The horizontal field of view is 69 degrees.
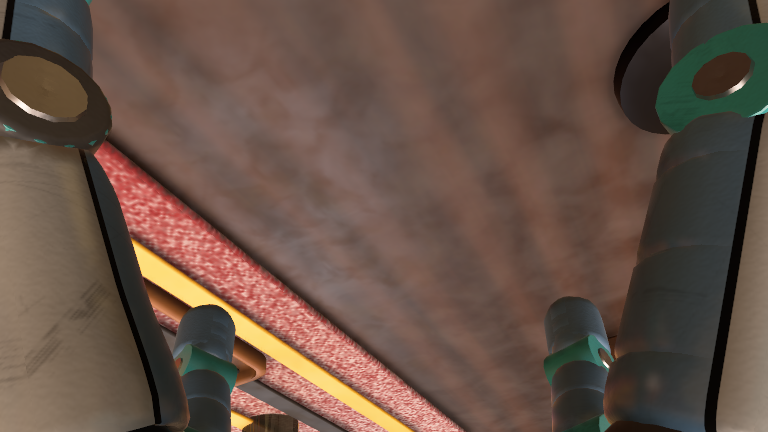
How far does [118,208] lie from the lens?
59 millimetres

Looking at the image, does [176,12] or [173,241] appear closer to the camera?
[176,12]

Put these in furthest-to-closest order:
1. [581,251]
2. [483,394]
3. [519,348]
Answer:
[483,394]
[519,348]
[581,251]

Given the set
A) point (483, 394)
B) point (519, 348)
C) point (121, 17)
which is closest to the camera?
point (121, 17)

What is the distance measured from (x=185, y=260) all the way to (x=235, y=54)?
162 millimetres

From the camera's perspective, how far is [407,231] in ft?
1.279

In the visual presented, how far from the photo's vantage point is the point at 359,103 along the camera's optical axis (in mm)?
303

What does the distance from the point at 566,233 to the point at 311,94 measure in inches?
8.67

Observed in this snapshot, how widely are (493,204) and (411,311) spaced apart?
140 mm

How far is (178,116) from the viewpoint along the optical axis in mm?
299

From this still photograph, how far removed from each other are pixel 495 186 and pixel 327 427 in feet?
1.223

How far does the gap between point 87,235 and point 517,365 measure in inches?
22.17

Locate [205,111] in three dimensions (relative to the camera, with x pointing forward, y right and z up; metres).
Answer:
(0.298, -0.096, 0.056)

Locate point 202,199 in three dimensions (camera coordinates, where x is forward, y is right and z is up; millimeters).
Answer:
(348, -114, 10)

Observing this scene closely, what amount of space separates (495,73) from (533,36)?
0.087ft

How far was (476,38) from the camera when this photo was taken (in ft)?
0.916

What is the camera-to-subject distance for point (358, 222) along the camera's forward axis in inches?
14.88

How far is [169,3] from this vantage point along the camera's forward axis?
0.252 meters

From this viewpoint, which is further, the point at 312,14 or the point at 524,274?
the point at 524,274

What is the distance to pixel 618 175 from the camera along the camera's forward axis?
36.5 cm

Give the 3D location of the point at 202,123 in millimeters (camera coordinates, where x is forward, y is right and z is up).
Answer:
(304, -99, 51)

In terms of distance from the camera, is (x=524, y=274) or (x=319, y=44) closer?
(x=319, y=44)

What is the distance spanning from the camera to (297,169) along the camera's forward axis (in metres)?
0.336
